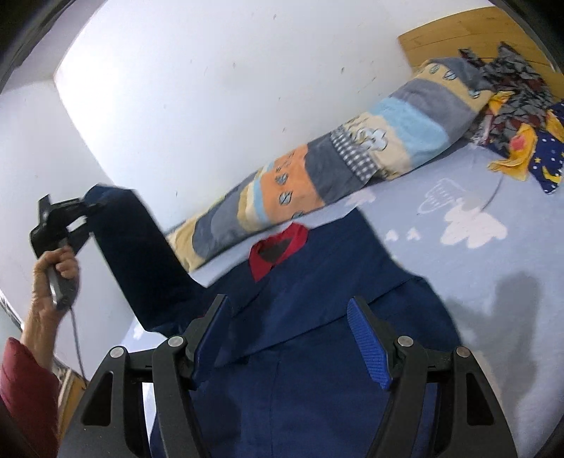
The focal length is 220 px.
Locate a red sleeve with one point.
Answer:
[25,394]

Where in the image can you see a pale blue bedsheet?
(475, 275)

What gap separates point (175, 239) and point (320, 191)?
2.025 feet

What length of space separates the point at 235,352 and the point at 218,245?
0.436 m

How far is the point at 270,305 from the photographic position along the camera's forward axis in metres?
0.403

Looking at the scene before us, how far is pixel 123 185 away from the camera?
3.628ft

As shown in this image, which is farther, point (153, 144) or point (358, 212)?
point (153, 144)

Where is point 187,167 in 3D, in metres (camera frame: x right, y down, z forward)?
(-0.569, -0.420, 1.082)

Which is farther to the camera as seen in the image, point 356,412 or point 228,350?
point 228,350

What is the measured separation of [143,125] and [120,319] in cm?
108.2

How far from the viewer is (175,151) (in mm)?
1023

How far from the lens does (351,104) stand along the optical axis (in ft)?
2.976

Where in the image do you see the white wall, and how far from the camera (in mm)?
(211,88), 843 mm

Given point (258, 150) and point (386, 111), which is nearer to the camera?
point (386, 111)

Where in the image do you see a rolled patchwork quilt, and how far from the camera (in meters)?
(352, 155), 0.512 meters

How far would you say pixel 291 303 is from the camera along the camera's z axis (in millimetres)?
367

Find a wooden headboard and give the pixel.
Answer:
[469, 31]

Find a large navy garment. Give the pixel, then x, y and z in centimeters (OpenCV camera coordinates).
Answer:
[317,292], at (5.4, 8.9, 35.8)

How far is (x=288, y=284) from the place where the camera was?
1.391 ft

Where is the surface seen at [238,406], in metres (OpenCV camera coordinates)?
(-0.076, 0.263, 0.258)

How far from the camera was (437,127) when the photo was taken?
0.404 m

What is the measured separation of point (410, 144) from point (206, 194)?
42.57 inches

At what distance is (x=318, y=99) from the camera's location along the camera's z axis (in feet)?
2.954
